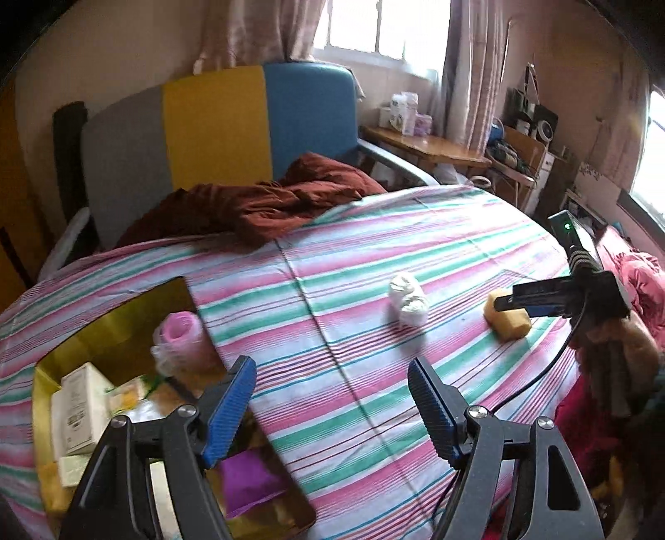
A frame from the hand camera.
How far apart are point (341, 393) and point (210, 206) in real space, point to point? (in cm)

~35.7 cm.

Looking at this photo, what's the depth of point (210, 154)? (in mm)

~738 mm.

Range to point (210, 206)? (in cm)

~38.4 cm.

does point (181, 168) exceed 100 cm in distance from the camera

No.

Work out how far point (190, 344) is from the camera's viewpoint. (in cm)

~19.8 cm.

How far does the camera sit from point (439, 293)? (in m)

~0.348 m.

